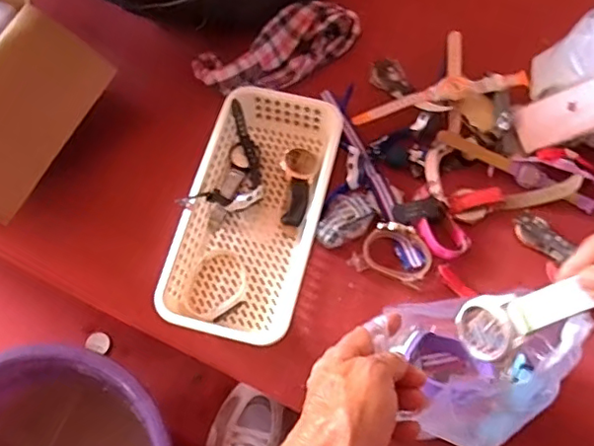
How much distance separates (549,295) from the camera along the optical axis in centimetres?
34.6

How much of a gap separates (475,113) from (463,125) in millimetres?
28

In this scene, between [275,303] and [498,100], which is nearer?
[275,303]

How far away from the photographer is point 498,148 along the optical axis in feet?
2.089

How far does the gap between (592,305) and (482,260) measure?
299mm

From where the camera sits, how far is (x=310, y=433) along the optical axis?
0.277 metres

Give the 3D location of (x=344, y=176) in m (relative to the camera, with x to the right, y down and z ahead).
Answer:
(0.051, -0.050, 0.611)

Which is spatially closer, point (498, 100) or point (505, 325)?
point (505, 325)

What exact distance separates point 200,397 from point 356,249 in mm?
291

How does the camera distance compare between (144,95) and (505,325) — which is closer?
(505,325)

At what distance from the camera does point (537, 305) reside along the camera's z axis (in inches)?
13.82

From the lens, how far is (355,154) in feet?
2.026

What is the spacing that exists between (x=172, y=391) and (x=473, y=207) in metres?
0.420

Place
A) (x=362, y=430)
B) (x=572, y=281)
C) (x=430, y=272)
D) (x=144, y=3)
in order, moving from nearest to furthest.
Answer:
(x=362, y=430)
(x=572, y=281)
(x=430, y=272)
(x=144, y=3)

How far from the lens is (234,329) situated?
57.0 cm

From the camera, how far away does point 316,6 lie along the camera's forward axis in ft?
2.283

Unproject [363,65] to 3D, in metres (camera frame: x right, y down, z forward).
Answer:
(0.086, -0.203, 0.740)

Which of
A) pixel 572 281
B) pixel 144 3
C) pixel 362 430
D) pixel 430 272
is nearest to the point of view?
pixel 362 430

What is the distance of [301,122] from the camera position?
645 millimetres

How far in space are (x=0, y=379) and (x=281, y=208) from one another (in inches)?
14.83

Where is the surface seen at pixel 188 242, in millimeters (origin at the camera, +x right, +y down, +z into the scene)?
(-109, 19, 581)

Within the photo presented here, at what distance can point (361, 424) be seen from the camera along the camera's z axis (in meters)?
0.277

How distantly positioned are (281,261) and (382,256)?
0.105 m
